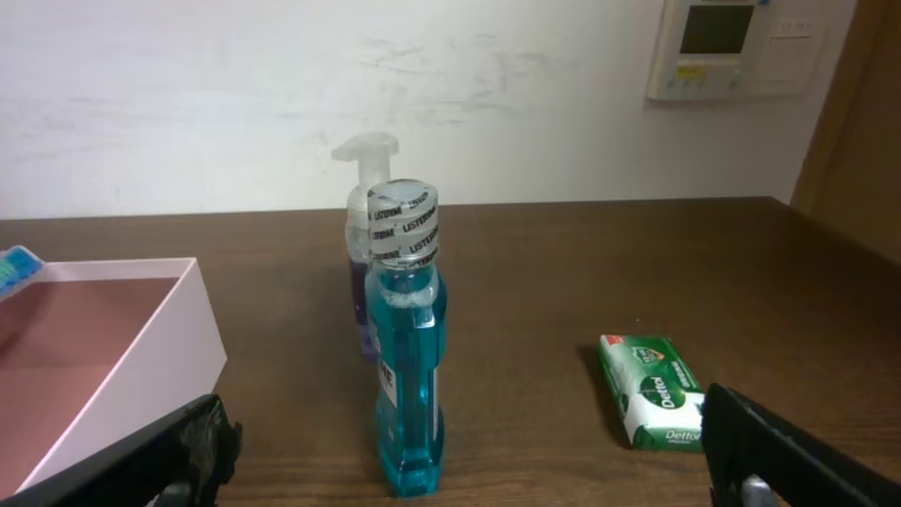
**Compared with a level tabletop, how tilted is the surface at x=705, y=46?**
Around 88 deg.

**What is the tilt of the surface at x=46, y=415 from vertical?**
Around 89 deg.

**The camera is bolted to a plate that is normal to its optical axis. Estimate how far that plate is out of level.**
Around 62 deg.

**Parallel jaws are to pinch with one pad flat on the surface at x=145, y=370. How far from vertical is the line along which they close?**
Around 89 deg.

